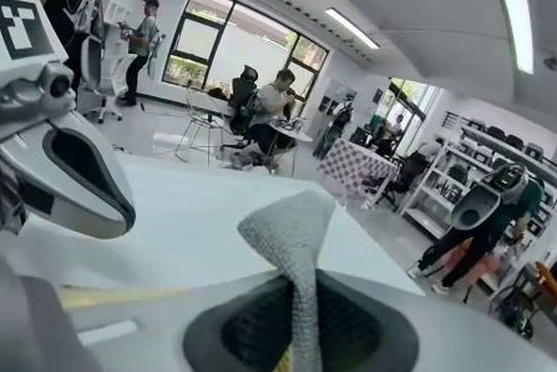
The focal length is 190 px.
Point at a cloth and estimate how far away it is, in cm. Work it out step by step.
Pixel: (348, 162)
Opposite edges: (347, 189), (369, 150)
Size in the image = √((369 - 347)² + (189 - 150)²) = 45 px
Actual size ≈ 56.9 cm
Depth = focal length × actual size / size in the image = 190 × 56.9 / 45 = 240.2 cm
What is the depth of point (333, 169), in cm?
263.4
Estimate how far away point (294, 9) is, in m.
3.460
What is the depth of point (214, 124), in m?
1.923
